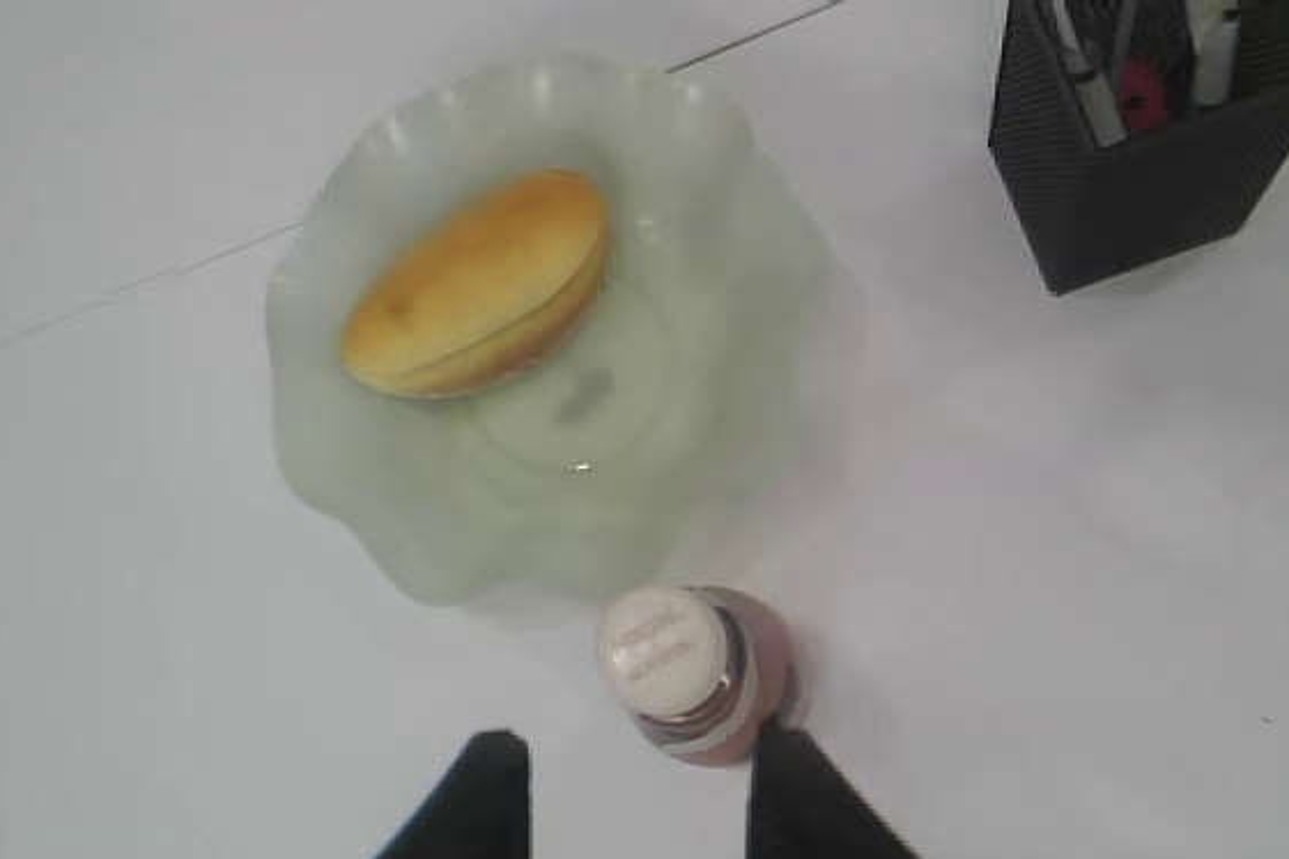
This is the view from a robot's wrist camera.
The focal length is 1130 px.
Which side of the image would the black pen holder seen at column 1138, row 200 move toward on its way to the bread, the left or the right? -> left
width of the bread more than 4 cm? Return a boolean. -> true
